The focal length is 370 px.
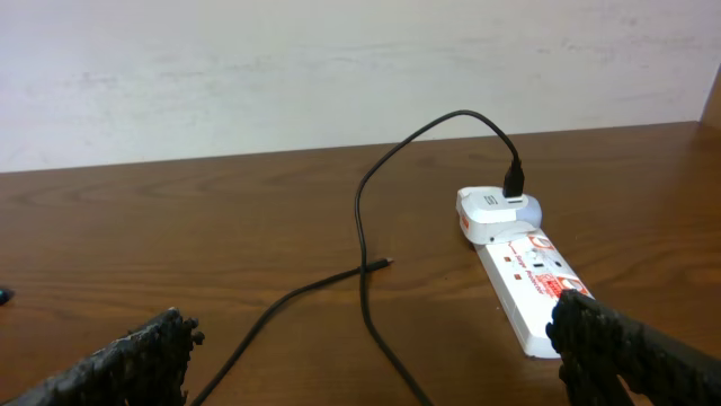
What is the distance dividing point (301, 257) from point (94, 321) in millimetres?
193

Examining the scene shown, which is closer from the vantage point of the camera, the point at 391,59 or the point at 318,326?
the point at 318,326

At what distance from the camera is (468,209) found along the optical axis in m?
0.34

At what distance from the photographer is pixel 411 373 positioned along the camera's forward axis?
0.842ft

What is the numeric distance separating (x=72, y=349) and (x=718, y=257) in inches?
22.37

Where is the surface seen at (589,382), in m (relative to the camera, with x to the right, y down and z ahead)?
(0.053, 0.042, 0.083)

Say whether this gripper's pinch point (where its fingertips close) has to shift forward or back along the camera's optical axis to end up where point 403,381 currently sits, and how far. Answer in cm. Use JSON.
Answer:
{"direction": "forward", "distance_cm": 15.8}

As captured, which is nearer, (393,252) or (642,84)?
(393,252)

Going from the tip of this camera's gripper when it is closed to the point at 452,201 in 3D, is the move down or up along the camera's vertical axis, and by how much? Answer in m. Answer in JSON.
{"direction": "up", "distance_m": 0.035}

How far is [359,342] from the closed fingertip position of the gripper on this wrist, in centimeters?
20.3

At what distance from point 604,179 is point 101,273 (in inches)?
23.39

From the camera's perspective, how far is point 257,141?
60.7 centimetres

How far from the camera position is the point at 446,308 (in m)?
0.30

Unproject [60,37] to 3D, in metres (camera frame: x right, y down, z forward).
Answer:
(-0.432, -0.239, 0.528)

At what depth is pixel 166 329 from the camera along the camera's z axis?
8.6cm

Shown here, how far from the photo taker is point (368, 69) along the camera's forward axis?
21.74 inches

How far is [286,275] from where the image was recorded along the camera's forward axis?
1.168 feet

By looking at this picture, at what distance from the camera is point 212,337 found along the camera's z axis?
300 millimetres

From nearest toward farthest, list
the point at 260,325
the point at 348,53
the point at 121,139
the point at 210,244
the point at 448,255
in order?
the point at 260,325
the point at 448,255
the point at 210,244
the point at 348,53
the point at 121,139

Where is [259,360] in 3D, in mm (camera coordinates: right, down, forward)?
(-74, 121, 278)

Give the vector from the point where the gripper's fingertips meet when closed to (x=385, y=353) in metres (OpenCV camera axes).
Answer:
(0.022, 0.078, 0.177)

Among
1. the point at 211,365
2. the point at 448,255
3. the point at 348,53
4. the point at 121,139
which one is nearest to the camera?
the point at 211,365

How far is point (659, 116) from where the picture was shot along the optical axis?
58.2 centimetres

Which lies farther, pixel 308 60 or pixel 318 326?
pixel 308 60

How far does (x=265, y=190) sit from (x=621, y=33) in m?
0.56

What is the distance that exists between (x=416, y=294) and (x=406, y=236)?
85 mm

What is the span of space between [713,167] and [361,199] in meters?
0.45
